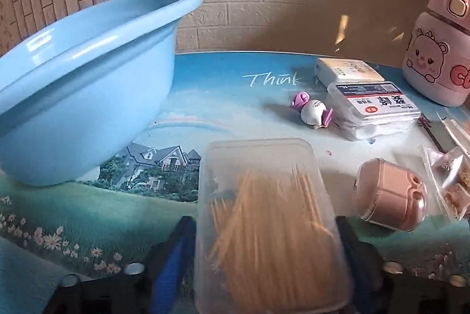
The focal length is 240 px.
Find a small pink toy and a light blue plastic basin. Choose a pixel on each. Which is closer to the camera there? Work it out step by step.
Small pink toy: pixel (315, 115), depth ≈ 19.8 cm
Light blue plastic basin: pixel (73, 93), depth ≈ 8.5 cm
Compare the depths: 8.5 < 19.8
Answer: light blue plastic basin
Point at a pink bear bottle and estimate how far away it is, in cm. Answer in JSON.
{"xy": [445, 53], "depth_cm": 20.2}
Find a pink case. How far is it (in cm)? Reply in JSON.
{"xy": [391, 196], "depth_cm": 12.6}
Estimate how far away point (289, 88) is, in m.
0.257
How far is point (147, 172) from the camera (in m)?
0.157
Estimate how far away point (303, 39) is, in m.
0.664
